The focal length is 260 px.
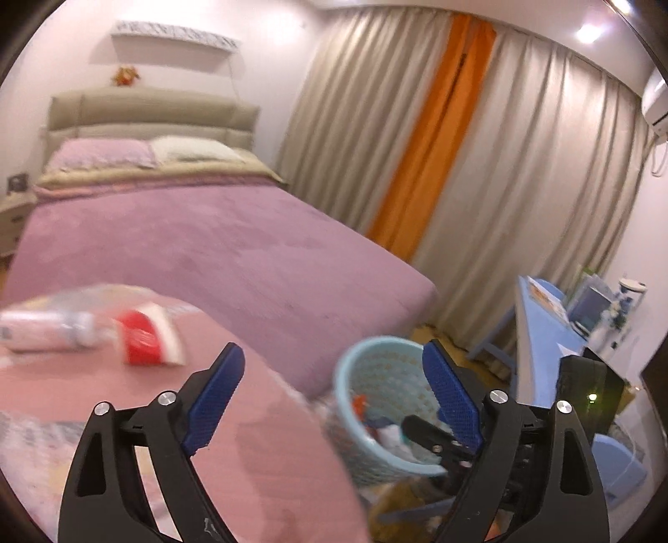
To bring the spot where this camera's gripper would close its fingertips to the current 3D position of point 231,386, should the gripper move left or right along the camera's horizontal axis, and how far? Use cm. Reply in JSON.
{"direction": "left", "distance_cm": 4.3}

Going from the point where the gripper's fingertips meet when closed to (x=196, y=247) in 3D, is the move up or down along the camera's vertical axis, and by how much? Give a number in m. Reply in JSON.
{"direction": "up", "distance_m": 0.137}

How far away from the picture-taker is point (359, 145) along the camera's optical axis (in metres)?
1.855

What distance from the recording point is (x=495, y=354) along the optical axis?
155.4 cm

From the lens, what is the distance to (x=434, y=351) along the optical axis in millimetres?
97

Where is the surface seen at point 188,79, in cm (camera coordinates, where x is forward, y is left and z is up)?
(135.6, 118.6, 158.6)

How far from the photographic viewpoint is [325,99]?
6.512ft

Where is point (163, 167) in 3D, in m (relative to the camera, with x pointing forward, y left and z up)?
(1.132, 0.983, 0.622)

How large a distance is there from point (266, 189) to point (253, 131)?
830mm

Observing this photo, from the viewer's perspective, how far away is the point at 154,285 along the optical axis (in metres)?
0.565

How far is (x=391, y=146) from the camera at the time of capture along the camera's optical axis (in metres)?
1.749

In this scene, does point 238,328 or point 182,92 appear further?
point 182,92

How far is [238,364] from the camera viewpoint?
0.345 feet

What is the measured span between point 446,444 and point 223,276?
0.716 m

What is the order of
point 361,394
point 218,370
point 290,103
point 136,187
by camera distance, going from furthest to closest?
point 290,103 > point 136,187 > point 361,394 > point 218,370

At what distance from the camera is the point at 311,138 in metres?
2.162

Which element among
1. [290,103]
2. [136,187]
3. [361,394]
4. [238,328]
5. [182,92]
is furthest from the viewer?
[290,103]

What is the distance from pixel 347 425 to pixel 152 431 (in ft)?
0.942

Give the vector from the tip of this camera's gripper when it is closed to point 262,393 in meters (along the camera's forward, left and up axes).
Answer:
(0.127, 0.080, -0.095)

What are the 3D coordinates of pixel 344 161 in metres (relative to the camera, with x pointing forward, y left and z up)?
(2.000, -0.079, 0.965)

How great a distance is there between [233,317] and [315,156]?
1985 mm

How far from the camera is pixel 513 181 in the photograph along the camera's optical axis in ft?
4.235

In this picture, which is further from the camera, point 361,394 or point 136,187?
point 136,187

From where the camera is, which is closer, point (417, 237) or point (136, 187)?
point (136, 187)

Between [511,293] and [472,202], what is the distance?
65.6cm

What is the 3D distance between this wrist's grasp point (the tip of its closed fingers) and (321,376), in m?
0.476

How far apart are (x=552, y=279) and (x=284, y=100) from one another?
9.157 ft
